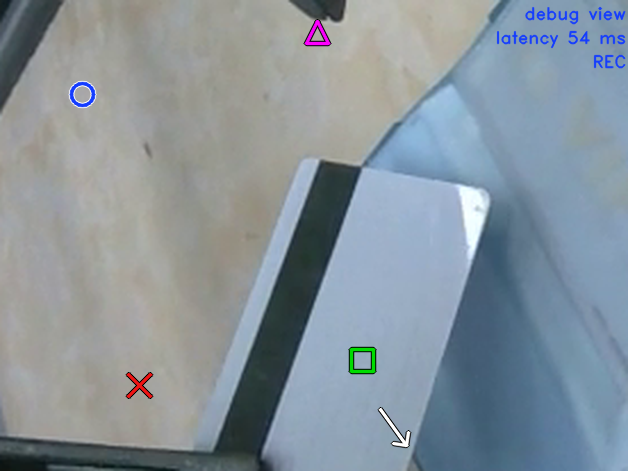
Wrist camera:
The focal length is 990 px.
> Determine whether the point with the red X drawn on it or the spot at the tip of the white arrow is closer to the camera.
spot at the tip of the white arrow
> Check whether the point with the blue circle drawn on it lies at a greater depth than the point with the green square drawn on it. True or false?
true
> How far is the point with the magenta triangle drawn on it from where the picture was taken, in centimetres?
28.6
